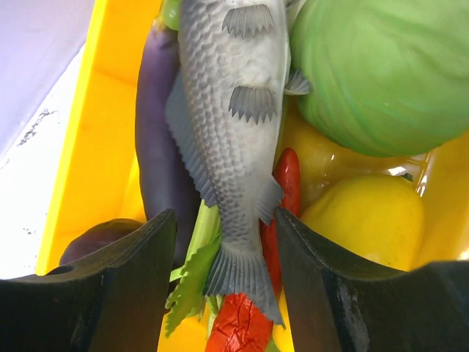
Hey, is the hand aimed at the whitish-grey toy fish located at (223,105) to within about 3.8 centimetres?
No.
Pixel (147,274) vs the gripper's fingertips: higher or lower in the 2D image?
Lower.
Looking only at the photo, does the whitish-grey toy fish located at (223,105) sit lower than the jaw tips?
No.
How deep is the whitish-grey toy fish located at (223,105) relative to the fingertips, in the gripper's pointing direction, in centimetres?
1.7 centimetres.
